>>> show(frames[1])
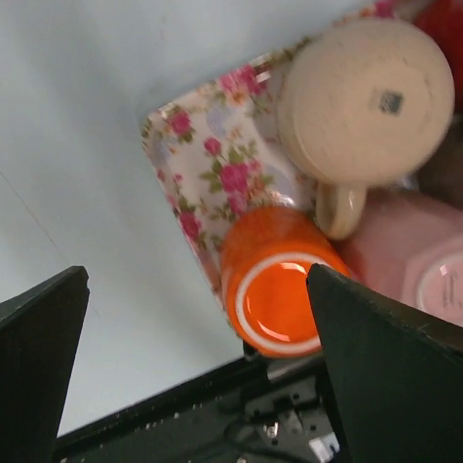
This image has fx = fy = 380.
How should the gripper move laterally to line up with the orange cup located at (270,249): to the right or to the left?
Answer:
right
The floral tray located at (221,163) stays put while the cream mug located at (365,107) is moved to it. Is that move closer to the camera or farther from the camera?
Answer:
farther
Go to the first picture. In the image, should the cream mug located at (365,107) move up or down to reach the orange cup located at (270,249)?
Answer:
down
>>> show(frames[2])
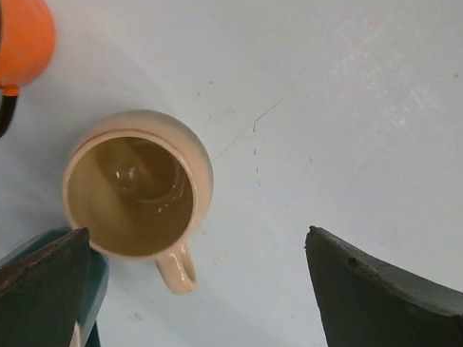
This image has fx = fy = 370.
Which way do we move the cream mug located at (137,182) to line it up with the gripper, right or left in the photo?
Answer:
right
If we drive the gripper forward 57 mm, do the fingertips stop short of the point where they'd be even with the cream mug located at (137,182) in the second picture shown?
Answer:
yes
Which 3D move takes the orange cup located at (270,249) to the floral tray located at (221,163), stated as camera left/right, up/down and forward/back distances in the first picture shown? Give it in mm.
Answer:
left: 27 mm, then up: 64 mm, then forward: 68 mm
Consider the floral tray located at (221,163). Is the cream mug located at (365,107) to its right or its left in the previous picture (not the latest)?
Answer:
right
